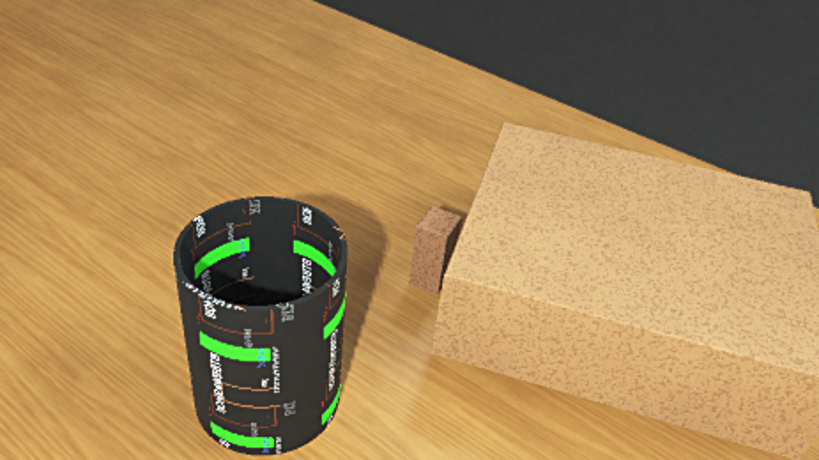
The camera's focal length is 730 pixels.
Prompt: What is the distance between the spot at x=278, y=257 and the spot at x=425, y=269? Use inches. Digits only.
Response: 4.5

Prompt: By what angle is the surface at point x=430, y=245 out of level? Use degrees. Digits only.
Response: 90

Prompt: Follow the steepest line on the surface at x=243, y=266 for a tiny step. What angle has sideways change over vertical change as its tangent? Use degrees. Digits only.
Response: 0

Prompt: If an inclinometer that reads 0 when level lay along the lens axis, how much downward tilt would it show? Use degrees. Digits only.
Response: 39

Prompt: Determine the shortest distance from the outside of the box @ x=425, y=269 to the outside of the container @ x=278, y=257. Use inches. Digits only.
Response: 3.3

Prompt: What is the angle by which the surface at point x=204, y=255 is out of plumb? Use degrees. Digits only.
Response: 0

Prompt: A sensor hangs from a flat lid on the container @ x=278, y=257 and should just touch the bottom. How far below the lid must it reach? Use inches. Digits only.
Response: 4.2

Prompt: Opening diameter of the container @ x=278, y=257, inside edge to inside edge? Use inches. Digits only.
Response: 3.0

